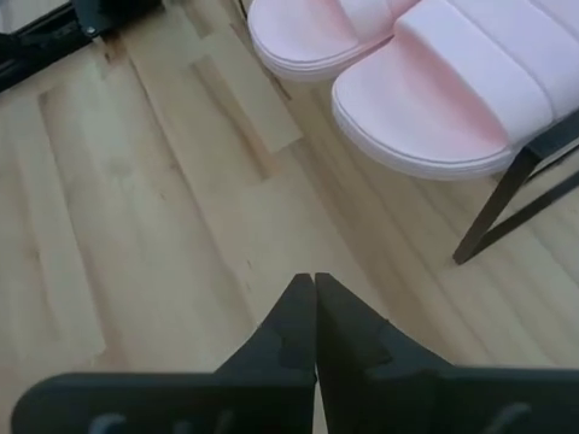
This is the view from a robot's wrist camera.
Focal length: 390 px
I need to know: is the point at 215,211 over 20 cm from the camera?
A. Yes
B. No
A
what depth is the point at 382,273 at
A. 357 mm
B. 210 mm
A
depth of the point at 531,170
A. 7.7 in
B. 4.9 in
A
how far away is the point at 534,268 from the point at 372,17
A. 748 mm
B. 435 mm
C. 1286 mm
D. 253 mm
D
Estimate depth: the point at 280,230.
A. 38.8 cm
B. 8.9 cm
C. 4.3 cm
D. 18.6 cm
A
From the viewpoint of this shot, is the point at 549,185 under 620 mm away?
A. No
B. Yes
B
